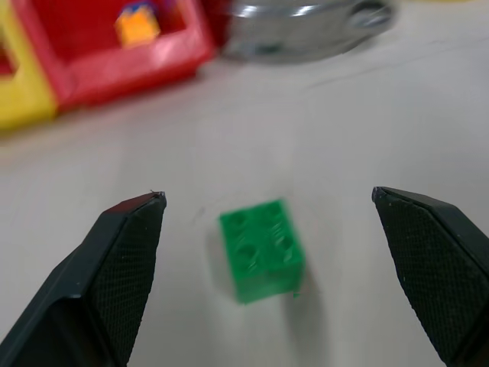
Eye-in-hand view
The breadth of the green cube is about 3.5cm.
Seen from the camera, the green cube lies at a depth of 14.0cm.
